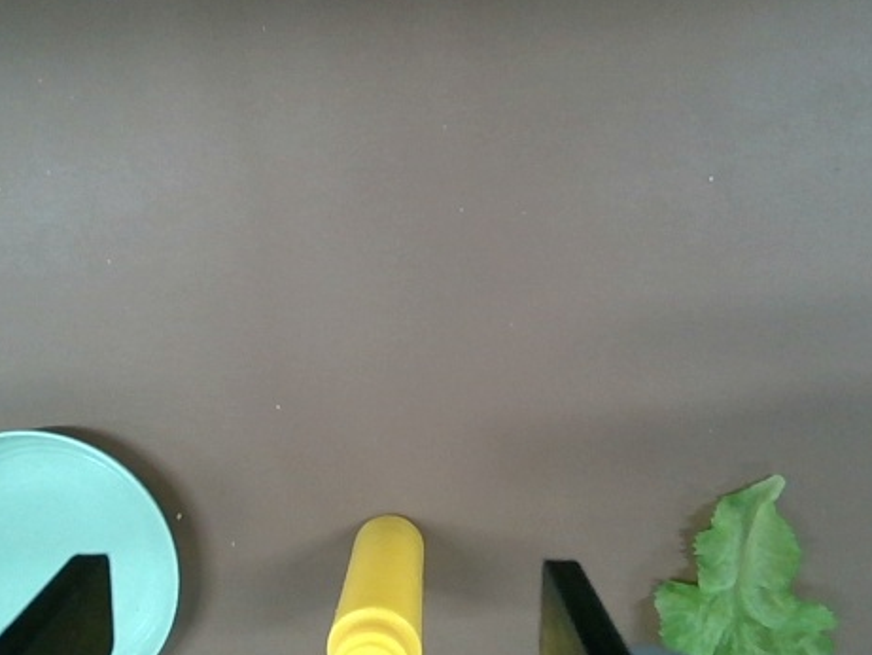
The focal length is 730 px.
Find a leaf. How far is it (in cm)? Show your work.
Position in the image: (740, 619)
Endpoints: (662, 633), (790, 586)
Size in pixels = sqrt((790 - 662)^2 + (633 - 586)^2) = 136 px
Actual size ≈ 8.6 cm
Distance from the camera = focal length * actual size / size in pixels = 730 * 8.6 / 136 = 46.2 cm
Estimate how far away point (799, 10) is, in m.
0.45
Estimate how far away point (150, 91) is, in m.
0.48
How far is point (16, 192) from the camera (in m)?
0.49
